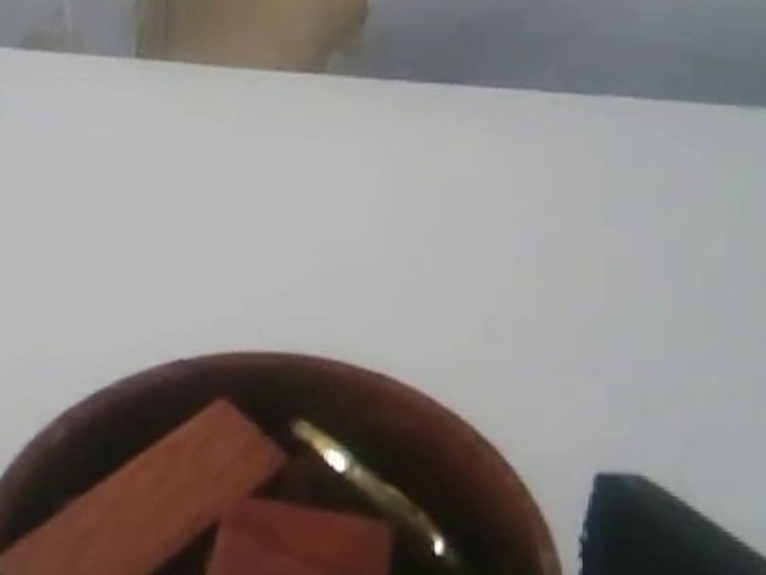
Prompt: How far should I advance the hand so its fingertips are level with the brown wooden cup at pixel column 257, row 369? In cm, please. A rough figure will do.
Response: 1 cm

